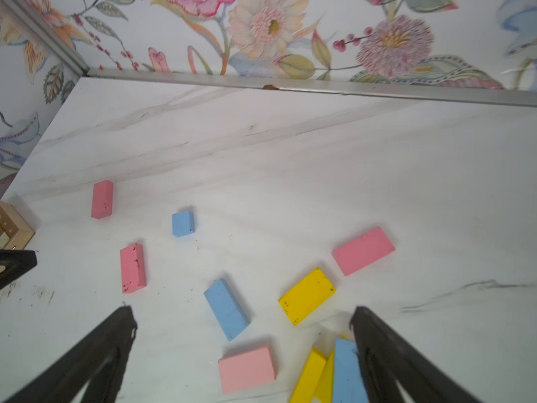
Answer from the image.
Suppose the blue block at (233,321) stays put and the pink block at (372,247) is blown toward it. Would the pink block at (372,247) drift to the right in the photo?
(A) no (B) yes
(A)
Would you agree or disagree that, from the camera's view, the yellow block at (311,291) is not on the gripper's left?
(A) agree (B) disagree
(A)
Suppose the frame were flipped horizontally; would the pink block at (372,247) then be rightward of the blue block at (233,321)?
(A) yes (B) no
(B)
